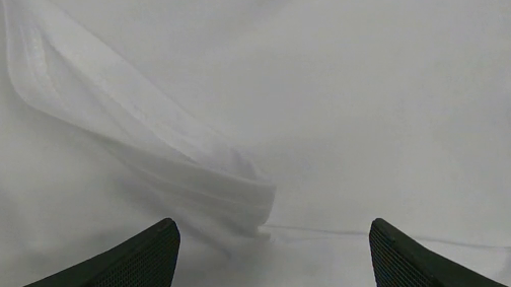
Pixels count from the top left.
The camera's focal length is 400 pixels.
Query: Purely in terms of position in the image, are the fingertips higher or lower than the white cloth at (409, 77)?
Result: Lower
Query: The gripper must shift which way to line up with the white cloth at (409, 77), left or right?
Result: Right
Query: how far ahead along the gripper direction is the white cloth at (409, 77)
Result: 4.8in
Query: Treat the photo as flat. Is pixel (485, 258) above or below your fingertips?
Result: Below
